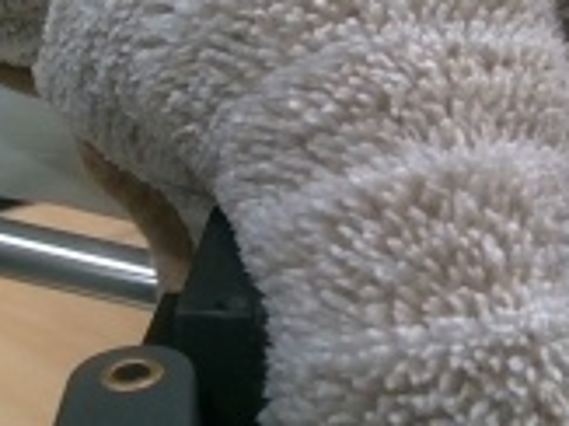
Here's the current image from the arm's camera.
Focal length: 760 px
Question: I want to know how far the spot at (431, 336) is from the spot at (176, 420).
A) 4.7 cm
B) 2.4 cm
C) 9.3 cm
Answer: B) 2.4 cm

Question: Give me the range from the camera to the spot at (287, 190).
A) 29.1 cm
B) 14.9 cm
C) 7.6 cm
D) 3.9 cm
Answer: C) 7.6 cm

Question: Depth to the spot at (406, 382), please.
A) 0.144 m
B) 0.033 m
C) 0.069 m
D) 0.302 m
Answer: C) 0.069 m

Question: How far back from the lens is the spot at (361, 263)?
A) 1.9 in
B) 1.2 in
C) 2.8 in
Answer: C) 2.8 in

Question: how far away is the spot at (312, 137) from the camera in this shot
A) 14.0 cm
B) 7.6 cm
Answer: B) 7.6 cm

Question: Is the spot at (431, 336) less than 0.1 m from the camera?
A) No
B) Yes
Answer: B) Yes

